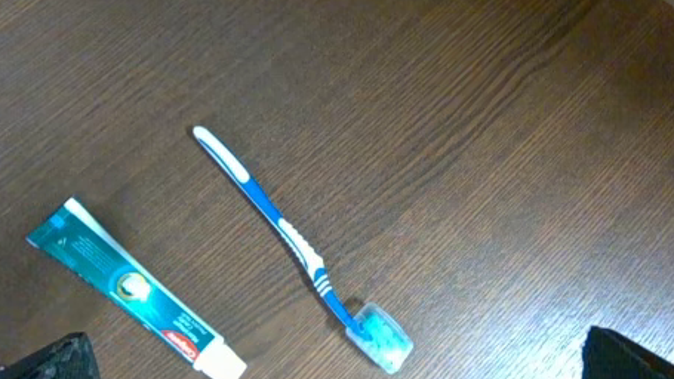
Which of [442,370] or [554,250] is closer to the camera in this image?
[442,370]

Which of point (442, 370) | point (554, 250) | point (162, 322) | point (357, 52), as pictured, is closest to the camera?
point (162, 322)

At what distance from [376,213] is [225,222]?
9.4 cm

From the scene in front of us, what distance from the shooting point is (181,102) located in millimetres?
312

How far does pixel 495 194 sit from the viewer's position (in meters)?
0.314

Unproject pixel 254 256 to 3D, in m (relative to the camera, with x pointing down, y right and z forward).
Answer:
(0.041, -0.051, 0.292)

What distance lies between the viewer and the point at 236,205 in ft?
0.981

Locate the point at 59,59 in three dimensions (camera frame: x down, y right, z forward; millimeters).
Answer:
(-87, -185, 313)

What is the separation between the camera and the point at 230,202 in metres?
0.299

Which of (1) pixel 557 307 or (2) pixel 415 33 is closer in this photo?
(1) pixel 557 307

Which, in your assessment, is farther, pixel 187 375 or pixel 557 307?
pixel 557 307

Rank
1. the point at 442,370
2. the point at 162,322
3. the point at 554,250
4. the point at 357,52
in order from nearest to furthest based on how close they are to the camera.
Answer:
the point at 162,322 < the point at 442,370 < the point at 554,250 < the point at 357,52

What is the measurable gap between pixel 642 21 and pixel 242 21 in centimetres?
29.3

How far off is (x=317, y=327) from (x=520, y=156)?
0.569ft

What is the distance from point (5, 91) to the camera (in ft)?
1.001

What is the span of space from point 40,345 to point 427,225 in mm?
239

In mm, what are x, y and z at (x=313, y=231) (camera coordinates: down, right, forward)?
(26, -15, 299)

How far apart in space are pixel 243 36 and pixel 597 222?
266 mm

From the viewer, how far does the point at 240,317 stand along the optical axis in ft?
0.928

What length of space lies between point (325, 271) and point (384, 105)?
0.118 meters

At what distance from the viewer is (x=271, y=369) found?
0.277 metres

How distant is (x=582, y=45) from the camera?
347 mm

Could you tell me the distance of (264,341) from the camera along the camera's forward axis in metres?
0.281
